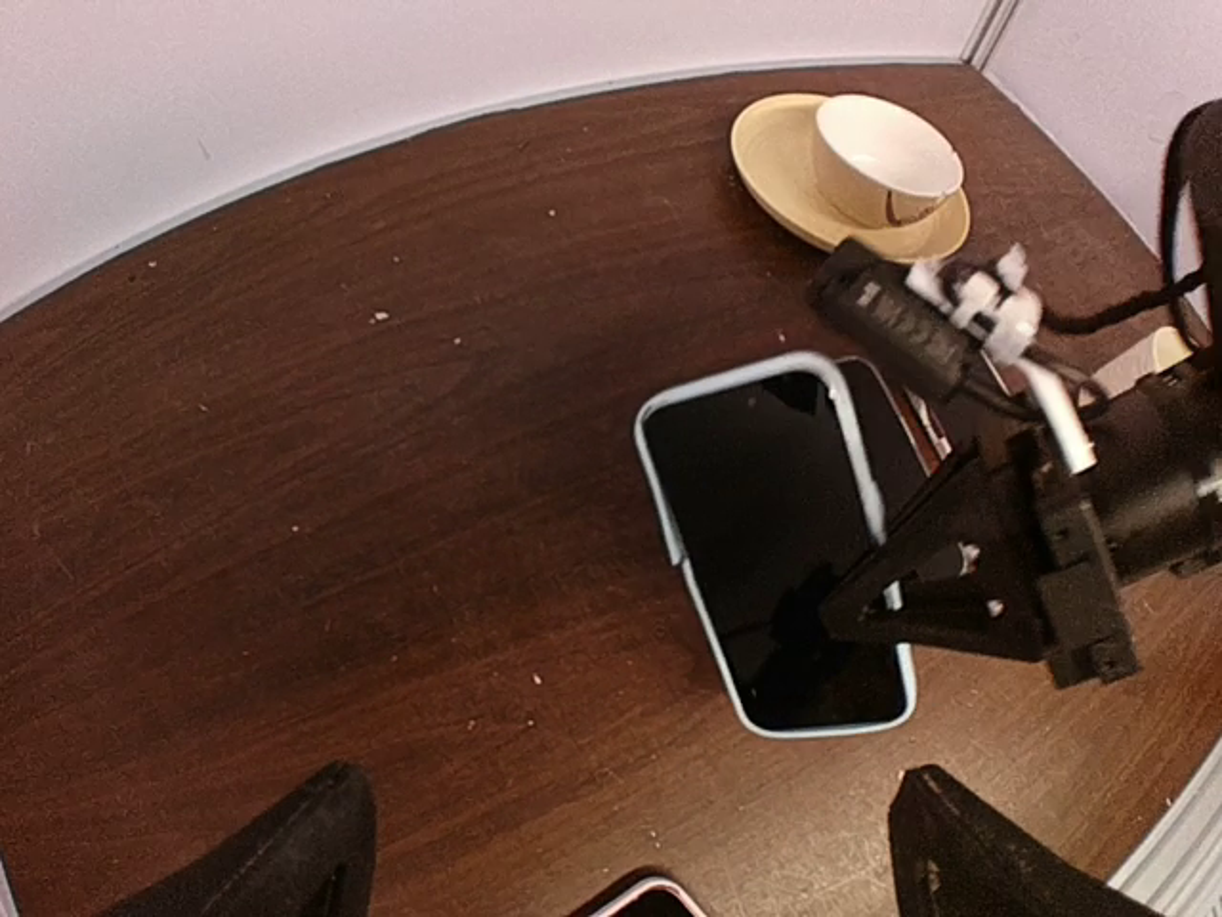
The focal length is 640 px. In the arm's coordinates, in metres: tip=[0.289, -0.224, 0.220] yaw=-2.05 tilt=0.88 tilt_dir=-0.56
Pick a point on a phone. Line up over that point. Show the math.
Phone: at (778, 459)
Spot straight below the gripper: (590, 783)
Offset right in the picture: about 0.056 m
Offset up in the picture: about 0.108 m
Picture right, in the arm's axes = (cos(yaw), sin(yaw)) = (cos(-2.05), sin(-2.05)) = (-0.461, -0.887)
Picture up, in the arm's axes = (-sin(yaw), cos(yaw)) = (0.887, -0.461)
Move = offset right * picture right + offset up * picture up = 0.056 * (-0.461, -0.887) + 0.108 * (0.887, -0.461) = (0.070, -0.099) m
New position = tip + move = (0.289, -0.224) + (0.070, -0.099) = (0.359, -0.323) m
Distance to move = sqrt(0.070^2 + (-0.099)^2) = 0.121 m
Lined up to begin with (within 0.02 m)? 0.121 >= 0.02, so no
